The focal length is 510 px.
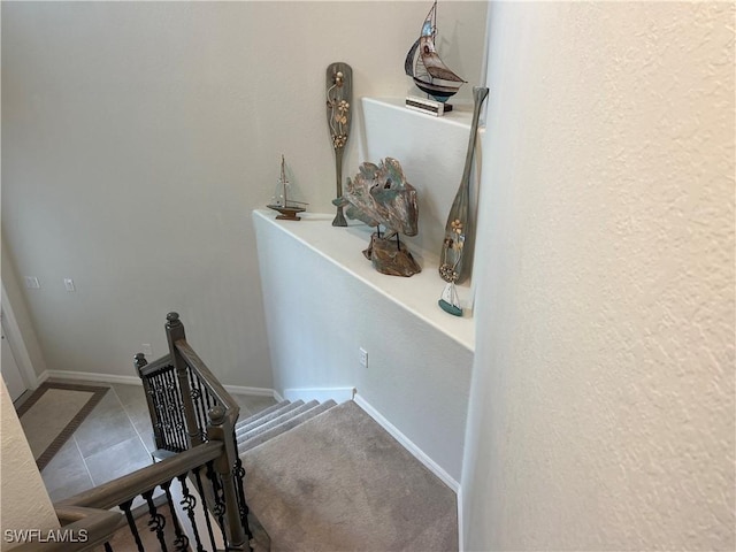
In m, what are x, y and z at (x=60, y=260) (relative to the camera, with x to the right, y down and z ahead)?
(-2.91, -0.15, 4.82)

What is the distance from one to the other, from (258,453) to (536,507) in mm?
2408

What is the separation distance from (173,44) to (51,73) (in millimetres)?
1064

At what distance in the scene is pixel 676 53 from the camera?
0.51 meters

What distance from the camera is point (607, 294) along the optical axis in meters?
0.67

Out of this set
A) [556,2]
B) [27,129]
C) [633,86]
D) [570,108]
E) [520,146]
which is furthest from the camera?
[27,129]

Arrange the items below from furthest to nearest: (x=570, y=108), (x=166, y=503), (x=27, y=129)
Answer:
(x=27, y=129) → (x=166, y=503) → (x=570, y=108)

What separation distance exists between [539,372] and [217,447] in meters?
1.36

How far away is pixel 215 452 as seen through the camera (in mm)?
1907

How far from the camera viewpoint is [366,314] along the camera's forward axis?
3.23 meters

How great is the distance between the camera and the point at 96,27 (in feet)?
12.3

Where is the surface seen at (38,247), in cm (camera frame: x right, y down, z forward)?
(-311, -27, 481)

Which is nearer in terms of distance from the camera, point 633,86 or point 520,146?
point 633,86

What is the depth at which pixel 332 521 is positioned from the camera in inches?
105

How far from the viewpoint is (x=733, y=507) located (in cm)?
43

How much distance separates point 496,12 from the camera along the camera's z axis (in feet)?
8.65

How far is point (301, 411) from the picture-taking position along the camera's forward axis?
392 centimetres

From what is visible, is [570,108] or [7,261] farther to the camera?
[7,261]

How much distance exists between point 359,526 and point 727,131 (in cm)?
264

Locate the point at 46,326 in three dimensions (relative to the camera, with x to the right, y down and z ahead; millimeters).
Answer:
(-3355, 522, 5312)

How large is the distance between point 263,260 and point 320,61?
171cm

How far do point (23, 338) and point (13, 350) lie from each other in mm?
142

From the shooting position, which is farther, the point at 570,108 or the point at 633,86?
the point at 570,108
